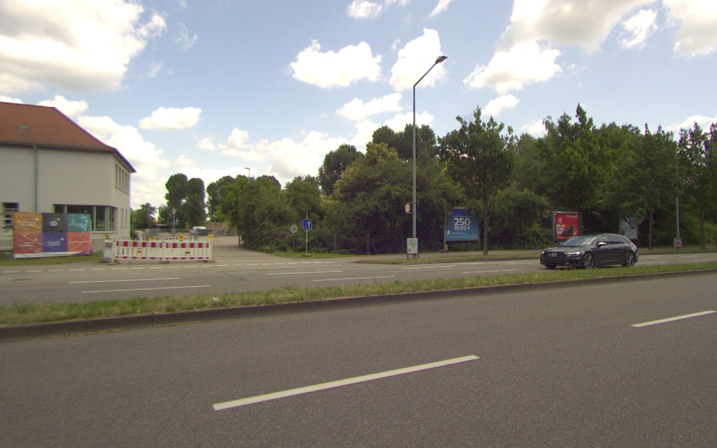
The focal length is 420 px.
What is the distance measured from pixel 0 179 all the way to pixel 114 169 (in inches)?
315

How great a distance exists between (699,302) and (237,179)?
46840 millimetres

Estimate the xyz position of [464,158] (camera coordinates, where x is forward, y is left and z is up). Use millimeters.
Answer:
(25298, -6492, 3816)

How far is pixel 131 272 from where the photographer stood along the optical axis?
14.6 metres

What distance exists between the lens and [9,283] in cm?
1122

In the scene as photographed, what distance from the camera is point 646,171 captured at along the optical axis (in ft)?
115

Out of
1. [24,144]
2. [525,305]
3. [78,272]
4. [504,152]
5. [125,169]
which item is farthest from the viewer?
[125,169]

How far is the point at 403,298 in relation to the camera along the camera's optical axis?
25.7 ft

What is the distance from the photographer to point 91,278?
12.4 meters

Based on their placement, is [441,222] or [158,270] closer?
[158,270]

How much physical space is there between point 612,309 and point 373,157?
2942cm

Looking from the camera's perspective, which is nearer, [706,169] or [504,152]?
[504,152]

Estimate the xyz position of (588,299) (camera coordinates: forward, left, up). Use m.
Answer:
(8.04, -4.50, -1.42)

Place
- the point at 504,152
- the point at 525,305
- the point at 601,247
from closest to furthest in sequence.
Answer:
the point at 525,305 → the point at 601,247 → the point at 504,152

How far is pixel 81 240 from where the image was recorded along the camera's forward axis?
26.7m

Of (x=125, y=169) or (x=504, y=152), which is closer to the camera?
(x=504, y=152)

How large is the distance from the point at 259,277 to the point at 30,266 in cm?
1036

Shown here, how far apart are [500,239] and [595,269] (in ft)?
92.0

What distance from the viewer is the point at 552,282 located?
33.5 feet

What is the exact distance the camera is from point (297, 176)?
43914mm

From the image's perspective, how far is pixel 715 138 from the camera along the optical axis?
3935cm

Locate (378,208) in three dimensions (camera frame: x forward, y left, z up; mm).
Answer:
(30135, -1466, 1098)

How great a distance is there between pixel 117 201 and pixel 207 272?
104 ft
